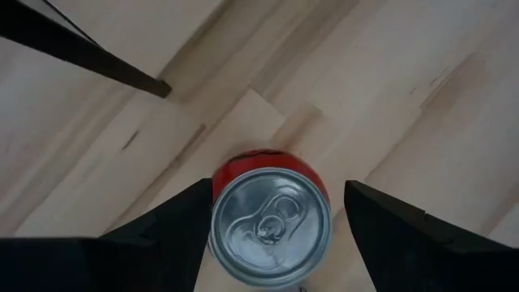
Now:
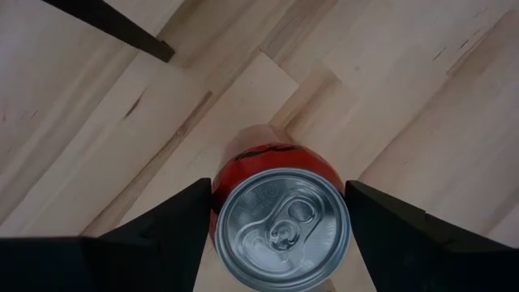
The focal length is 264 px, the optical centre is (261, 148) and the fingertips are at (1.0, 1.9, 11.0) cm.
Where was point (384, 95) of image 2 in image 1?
[366, 127]
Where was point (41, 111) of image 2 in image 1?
[43, 143]
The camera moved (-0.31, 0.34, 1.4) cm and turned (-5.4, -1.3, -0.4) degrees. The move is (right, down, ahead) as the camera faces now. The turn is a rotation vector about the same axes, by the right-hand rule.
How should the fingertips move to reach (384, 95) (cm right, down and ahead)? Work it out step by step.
In image 1: (366, 127)
Lens distortion: small, but the point shifts too little to triangulate reliably
Estimated depth: about 21.9 cm
Right of the camera: about 10.4 cm
Down from the camera: about -4.5 cm
From the fingertips = (right, down, depth) - fingertips = (10.4, -4.5, 21.9) - (1.0, 1.9, 11.0) = (9.4, -6.4, 10.9) cm
If I closed now, would that point be between the fingertips? no
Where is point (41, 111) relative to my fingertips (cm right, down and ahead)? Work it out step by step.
In image 1: (43, 143)
Lens distortion: small
Corrected for the turn = (43, 143) rotated by (5.4, 1.3, 0.4) degrees = (52, 117)
Disparity in x = 52 - 41 = 11 px
Pixels from centre = 52 - 261 = -209 px
Depth = (focal length * move right - pixels from centre * move ahead) / disparity = (264 * (-0.31) - (-209) * 1.4) / 11 = (-81.84 - (-292.6)) / 11 = 210.76 / 11 = 19.2 cm
Right of the camera: about -16.2 cm
Down from the camera: about -2.7 cm
From the fingertips = (right, down, depth) - fingertips = (-16.2, -2.7, 19.2) - (1.0, 1.9, 11.0) = (-17.2, -4.6, 8.2) cm
If I closed now, would that point be between the fingertips? no
